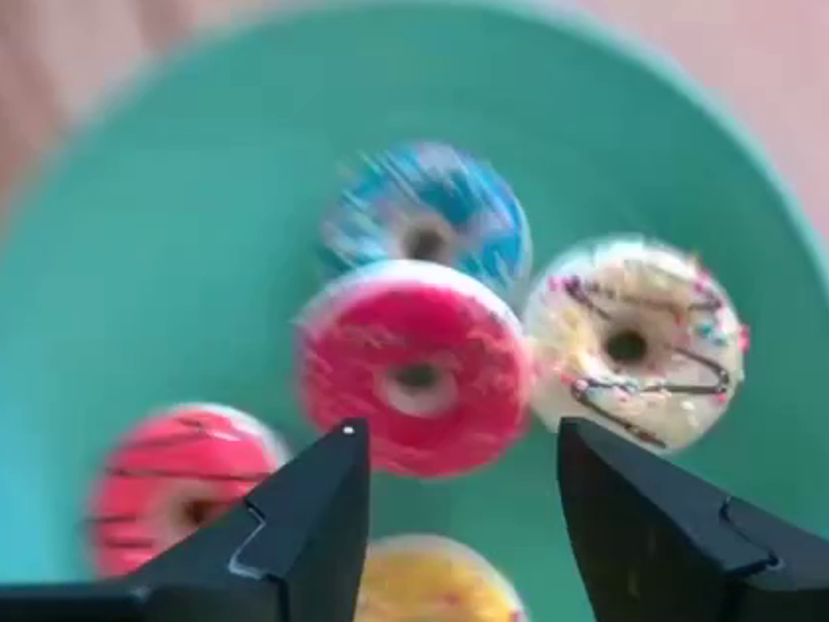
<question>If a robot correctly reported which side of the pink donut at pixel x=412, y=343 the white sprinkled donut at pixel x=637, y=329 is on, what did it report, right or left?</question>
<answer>right</answer>
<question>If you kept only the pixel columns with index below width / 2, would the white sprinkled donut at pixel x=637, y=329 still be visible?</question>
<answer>no</answer>
